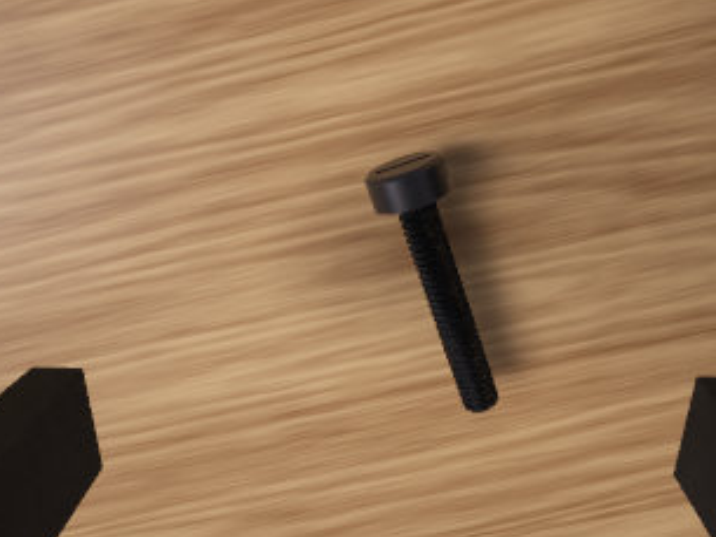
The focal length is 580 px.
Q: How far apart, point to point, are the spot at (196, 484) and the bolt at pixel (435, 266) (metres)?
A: 0.10
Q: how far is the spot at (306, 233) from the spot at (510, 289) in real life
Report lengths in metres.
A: 0.06
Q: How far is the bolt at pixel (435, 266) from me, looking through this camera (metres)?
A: 0.14
